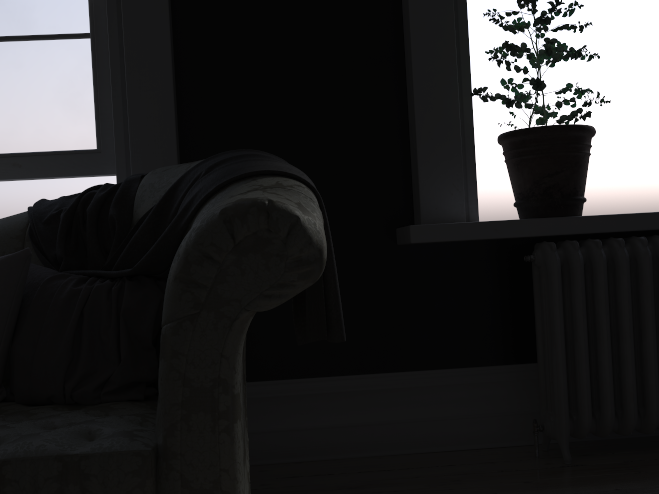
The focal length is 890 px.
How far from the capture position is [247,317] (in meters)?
1.89

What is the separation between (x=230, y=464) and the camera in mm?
1882

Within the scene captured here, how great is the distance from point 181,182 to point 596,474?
1.76 m

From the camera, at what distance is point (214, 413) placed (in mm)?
1871

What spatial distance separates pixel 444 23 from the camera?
351 cm

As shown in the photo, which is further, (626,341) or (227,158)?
(626,341)

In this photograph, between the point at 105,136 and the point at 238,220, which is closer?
the point at 238,220

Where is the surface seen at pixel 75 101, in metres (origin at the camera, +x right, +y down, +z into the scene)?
(-1.00, -0.57, 3.47)

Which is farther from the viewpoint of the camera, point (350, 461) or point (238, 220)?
point (350, 461)

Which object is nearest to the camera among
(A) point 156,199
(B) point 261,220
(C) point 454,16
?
(B) point 261,220

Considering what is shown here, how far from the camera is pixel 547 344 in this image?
11.1 feet

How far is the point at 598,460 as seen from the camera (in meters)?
3.29

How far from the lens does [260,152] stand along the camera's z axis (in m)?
2.58

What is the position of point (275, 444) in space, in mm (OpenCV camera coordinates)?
(-215, 787, 3512)

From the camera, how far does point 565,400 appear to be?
3.27m

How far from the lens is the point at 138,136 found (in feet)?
11.1

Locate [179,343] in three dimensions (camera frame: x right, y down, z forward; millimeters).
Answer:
(-319, 205, 1876)

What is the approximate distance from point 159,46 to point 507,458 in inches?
81.4

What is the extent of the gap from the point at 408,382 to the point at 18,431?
1.90 meters

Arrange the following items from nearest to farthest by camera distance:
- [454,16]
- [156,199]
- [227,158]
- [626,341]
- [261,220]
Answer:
[261,220] < [227,158] < [156,199] < [626,341] < [454,16]

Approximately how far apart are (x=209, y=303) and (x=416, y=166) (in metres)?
1.80

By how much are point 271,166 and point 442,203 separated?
1.34 m

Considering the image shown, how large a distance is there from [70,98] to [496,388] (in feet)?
6.77
